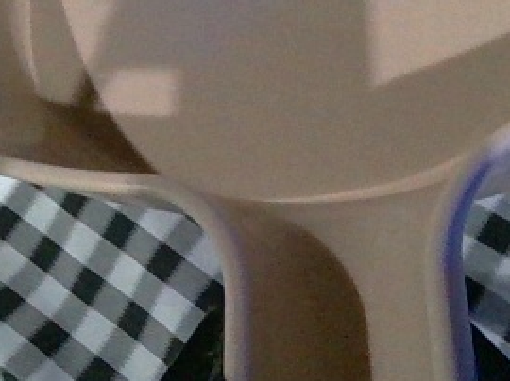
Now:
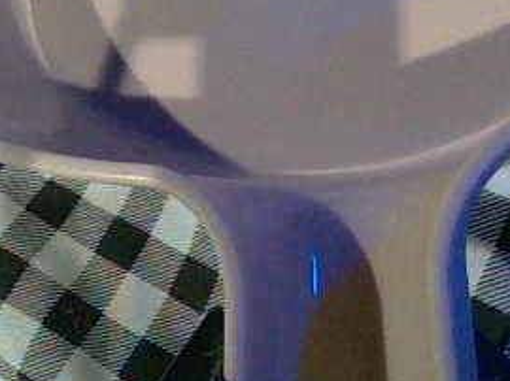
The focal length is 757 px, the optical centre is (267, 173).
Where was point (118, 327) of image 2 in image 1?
[76, 345]
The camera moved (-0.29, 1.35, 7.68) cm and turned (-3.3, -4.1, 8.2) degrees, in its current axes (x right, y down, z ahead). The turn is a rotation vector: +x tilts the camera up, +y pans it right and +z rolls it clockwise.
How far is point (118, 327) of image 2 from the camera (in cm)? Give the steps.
In image 1: (76, 345)
Lens distortion: small
Without the rotation = (76, 345) rotated by (3.3, 4.1, -8.2) degrees = (157, 319)
Shift in x = 157 - 118 = 39 px
Pixels from centre = 157 - 267 = -110 px
Depth = (focal length · move right - pixels from centre · move ahead) / shift = (757 · (-0.29) - (-110) · 7.68) / 39 = (-219.53 - (-844.8)) / 39 = 625.27 / 39 = 16.0 cm
